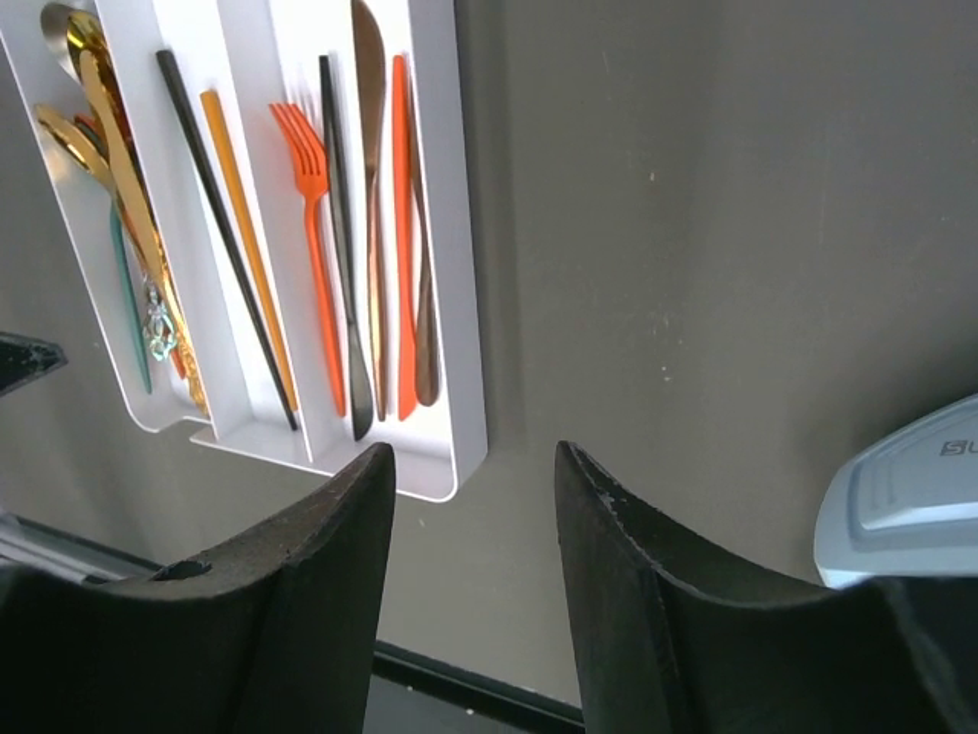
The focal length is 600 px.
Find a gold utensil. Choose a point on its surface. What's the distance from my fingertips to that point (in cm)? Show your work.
Where the fingertips would meet: at (473, 453), depth ≈ 14.9 cm
Gold utensil: at (127, 190), depth ≈ 34.8 cm
Ahead = object depth − fingertip depth = 34.8 − 14.9 = 19.9 cm
Right of the fingertips ≈ -20.9 cm
Down from the fingertips ≈ -12.7 cm
Straight-line distance = √(ahead² + right² + down²) = √(19.9² + (-20.9)² + (-12.7)²) = 31.5 cm
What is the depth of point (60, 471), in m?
0.583
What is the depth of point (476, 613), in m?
0.393
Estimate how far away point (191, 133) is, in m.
0.332
